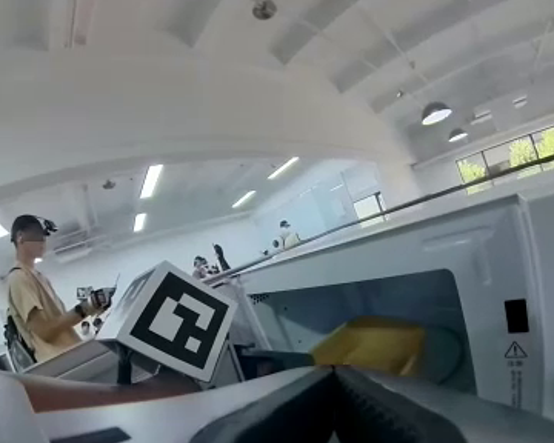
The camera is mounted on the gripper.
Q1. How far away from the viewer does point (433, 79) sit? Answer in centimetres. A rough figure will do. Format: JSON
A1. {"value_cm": 370}

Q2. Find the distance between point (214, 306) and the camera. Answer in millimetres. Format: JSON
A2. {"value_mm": 166}

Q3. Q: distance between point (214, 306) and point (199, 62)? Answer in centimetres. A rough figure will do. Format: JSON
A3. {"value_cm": 326}

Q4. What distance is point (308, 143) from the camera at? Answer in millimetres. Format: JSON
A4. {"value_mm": 3385}

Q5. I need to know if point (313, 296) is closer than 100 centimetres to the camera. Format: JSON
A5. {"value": true}

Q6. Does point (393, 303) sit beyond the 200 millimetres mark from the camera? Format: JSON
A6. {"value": true}

